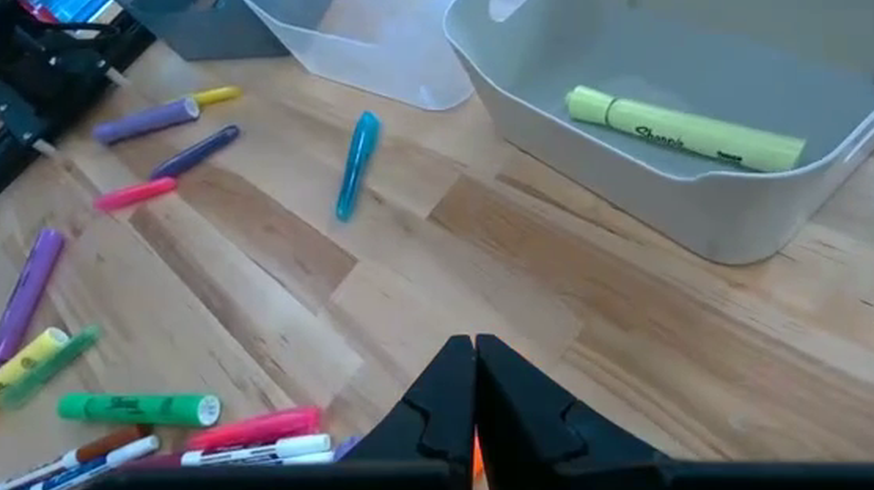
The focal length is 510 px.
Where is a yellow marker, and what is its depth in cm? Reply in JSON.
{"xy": [767, 151], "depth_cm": 23.0}
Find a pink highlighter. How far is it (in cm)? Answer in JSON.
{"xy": [264, 429], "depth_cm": 27.8}
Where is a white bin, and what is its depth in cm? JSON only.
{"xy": [788, 60], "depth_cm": 26.8}
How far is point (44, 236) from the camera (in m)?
0.442
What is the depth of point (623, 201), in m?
0.258
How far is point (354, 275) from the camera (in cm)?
31.4
